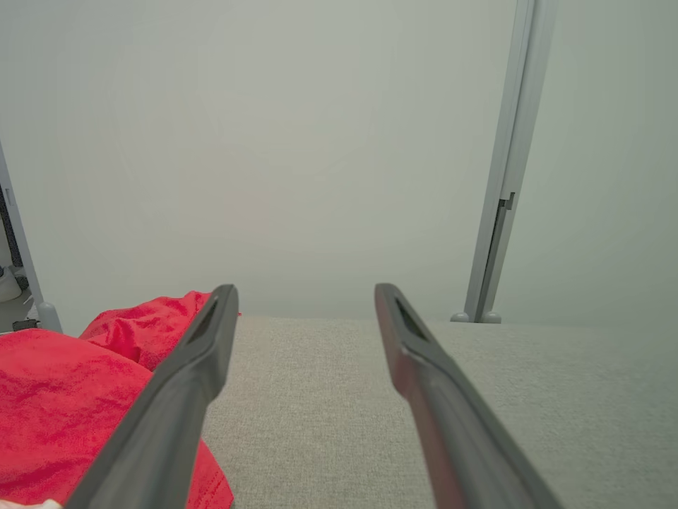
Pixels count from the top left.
Input: Please tell me the depth of the spot at [592, 148] as seen from the camera. (in cm) Just the number.
Output: 65.1
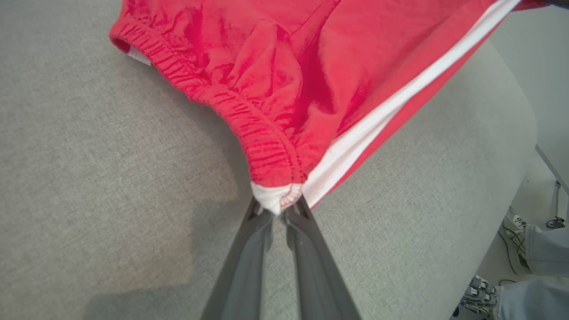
Input: Please tell me the depth of the spot at [101, 221] as seen from the camera. (in cm) Just the number.
Output: 12.9
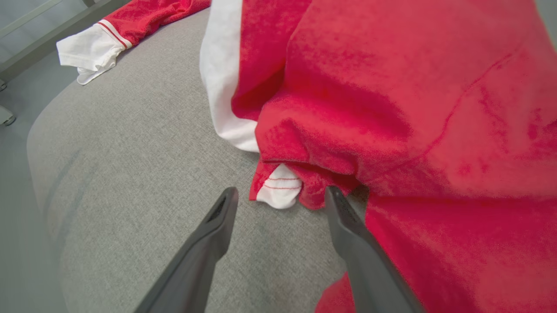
Input: Please tell me the depth of the spot at [53, 204] as seen from the camera. (in cm) Just the number.
Output: 18.4
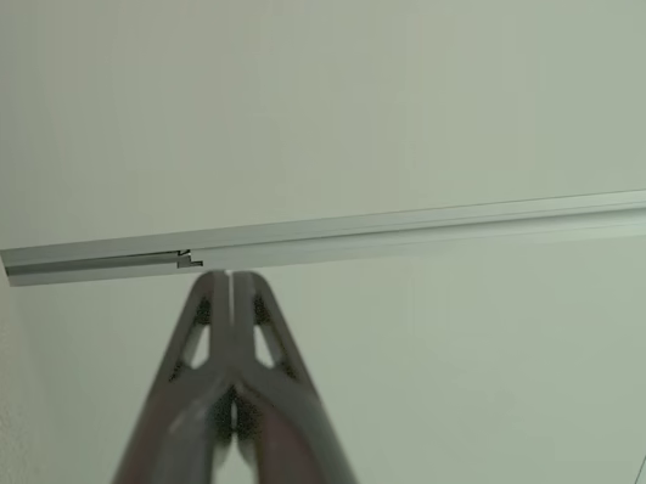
Input: Please tell me the depth of the spot at [41, 168] as seen from the camera. (in cm) Just the number.
Output: 61.3
